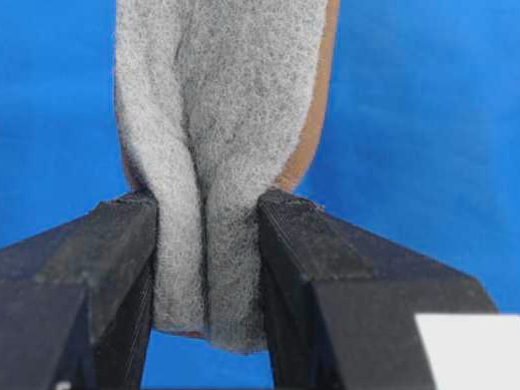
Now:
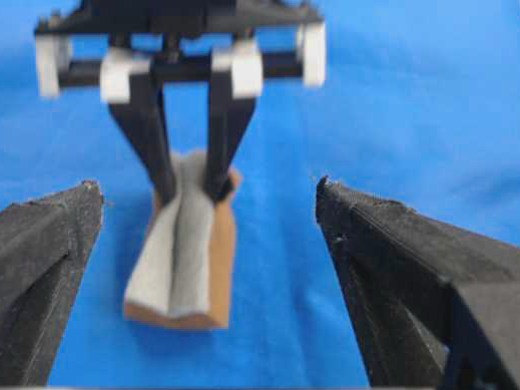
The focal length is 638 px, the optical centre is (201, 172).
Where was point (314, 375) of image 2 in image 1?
hidden
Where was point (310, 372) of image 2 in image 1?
hidden
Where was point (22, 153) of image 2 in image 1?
out of view
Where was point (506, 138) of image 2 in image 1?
out of view
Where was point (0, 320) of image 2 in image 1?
on the gripper
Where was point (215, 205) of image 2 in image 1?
moved
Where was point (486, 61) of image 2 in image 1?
out of view
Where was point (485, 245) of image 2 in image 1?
on the gripper
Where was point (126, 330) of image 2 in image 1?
hidden
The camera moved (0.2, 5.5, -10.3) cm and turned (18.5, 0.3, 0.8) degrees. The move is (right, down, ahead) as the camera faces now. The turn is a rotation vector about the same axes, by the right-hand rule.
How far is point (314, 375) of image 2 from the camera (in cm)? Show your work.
Same point in image 1: hidden, so can't triangulate
Depth by eye ≈ 34.2 cm
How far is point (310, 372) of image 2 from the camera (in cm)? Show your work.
Same point in image 1: hidden, so can't triangulate
Depth by eye ≈ 34.2 cm
